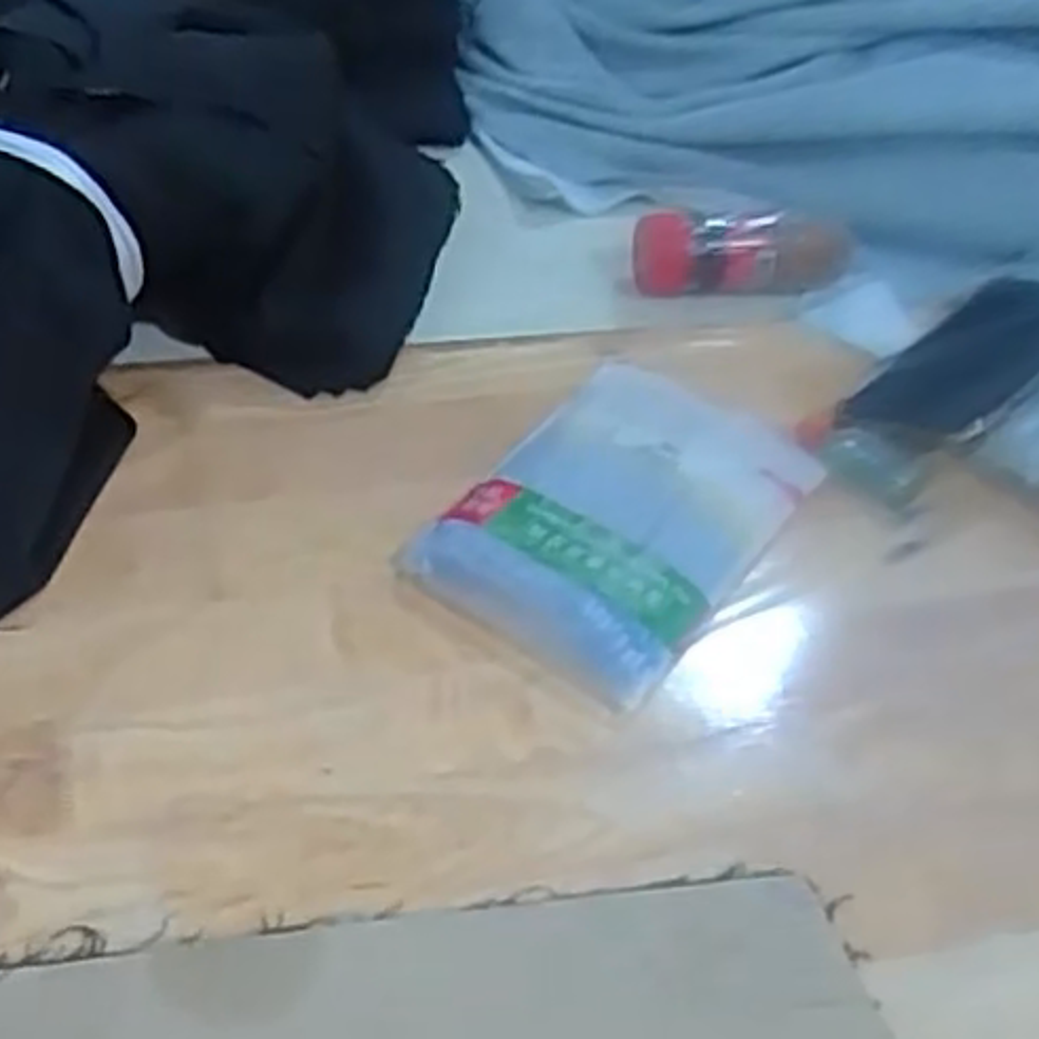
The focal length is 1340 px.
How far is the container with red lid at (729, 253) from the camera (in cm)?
71.6
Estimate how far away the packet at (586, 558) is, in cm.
57.1
